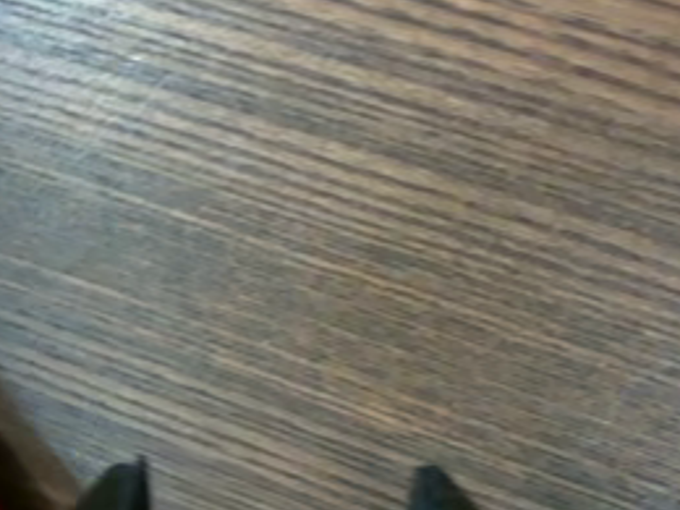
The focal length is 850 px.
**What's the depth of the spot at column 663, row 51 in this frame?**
approximately 11.2 cm

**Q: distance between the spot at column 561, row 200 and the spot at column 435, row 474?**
approximately 4.4 cm

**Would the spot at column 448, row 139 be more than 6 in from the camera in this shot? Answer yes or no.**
no

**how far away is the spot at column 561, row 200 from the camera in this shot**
approximately 11.6 cm

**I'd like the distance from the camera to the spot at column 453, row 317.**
approximately 12.1 cm

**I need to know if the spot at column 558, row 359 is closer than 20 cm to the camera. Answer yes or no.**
yes

